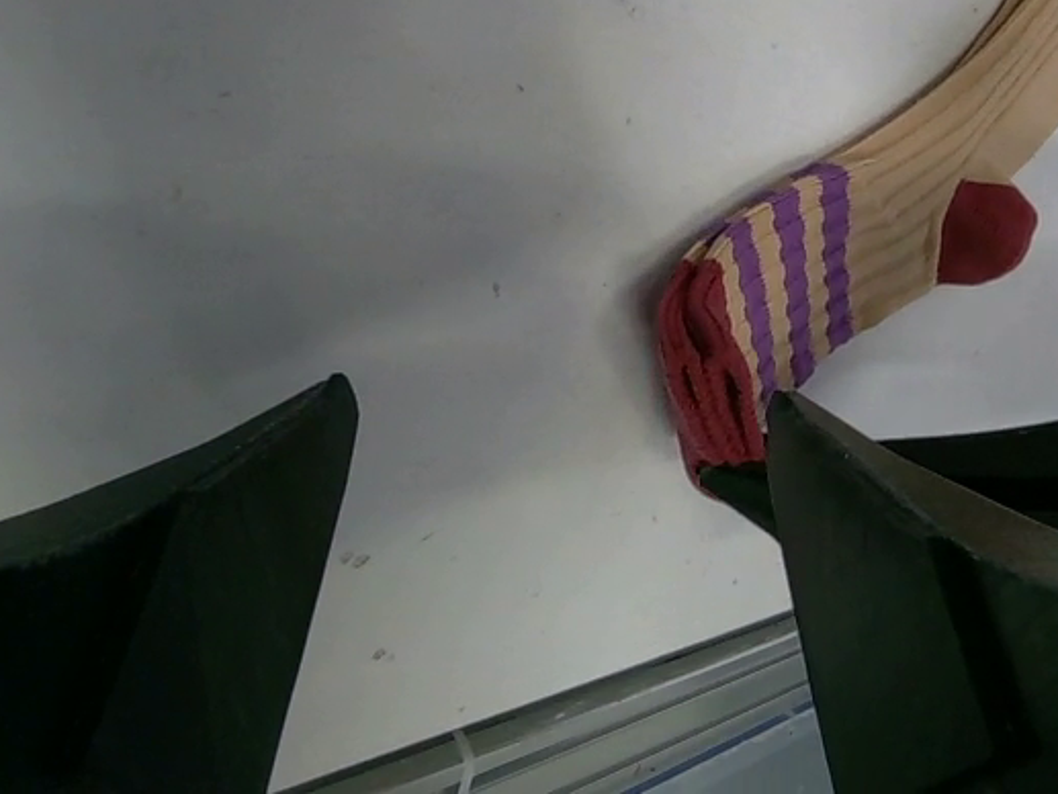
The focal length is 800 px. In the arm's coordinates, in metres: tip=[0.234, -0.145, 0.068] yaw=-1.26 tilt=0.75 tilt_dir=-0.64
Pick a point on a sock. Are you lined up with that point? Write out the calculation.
Sock: at (913, 209)
Where the gripper would land, going straight down: (414, 286)
Offset right in the picture ≈ 0.186 m
Offset up in the picture ≈ -0.016 m, ignoring height (the point only appears above the landing spot because of the viewpoint)
Picture right, in the arm's axes = (cos(yaw), sin(yaw)) = (cos(-1.26), sin(-1.26)) = (0.306, -0.952)
Picture up, in the arm's axes = (-sin(yaw), cos(yaw)) = (0.952, 0.306)
Move = offset right · picture right + offset up · picture up = 0.186 · (0.306, -0.952) + (-0.016) · (0.952, 0.306) = (0.042, -0.182) m
Target = tip + move = (0.234, -0.145) + (0.042, -0.182) = (0.276, -0.327) m
Length of the move = √(0.042² + (-0.182)²) = 0.187 m
Lined up (within 0.02 m)? 0.187 ≥ 0.02, so no
